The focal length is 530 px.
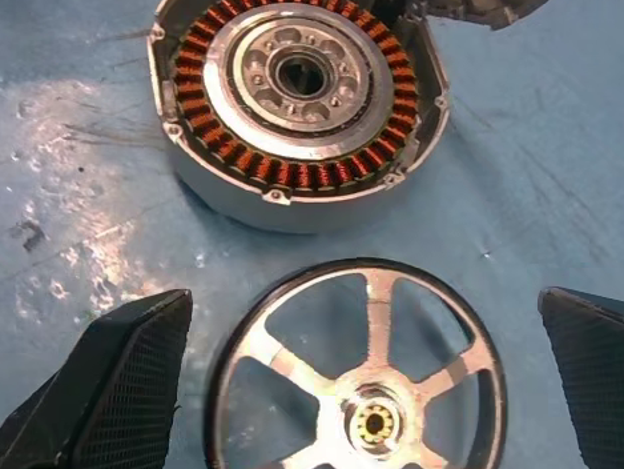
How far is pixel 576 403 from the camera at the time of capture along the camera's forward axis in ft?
0.294

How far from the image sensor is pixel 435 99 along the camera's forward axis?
0.576 ft

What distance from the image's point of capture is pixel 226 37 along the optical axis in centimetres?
17.5

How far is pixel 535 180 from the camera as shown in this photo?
0.211 meters

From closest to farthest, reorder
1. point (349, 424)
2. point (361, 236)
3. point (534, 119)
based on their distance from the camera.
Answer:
point (349, 424) → point (361, 236) → point (534, 119)

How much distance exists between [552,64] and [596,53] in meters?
0.028

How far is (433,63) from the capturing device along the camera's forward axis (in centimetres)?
18.0

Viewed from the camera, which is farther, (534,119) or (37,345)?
(534,119)

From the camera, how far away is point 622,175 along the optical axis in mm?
225

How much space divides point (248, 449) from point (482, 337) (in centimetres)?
8.0

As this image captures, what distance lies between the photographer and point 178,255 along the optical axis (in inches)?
6.94

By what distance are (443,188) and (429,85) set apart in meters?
0.041

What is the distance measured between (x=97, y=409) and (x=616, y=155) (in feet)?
0.772

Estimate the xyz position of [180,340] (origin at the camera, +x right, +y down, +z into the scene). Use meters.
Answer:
(-0.024, 0.020, 0.097)

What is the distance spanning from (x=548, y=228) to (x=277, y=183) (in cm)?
11.3

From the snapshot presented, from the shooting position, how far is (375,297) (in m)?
0.162

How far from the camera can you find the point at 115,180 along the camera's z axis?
180mm

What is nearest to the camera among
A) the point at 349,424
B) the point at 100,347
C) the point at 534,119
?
the point at 100,347

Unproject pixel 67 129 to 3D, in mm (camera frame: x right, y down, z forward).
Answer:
(-85, -36, 182)

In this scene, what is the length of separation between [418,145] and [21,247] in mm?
133

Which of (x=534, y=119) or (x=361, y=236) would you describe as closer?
(x=361, y=236)

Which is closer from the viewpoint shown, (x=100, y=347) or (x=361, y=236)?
(x=100, y=347)

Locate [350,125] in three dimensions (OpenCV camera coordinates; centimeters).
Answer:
(1.2, -3.5, 17.0)
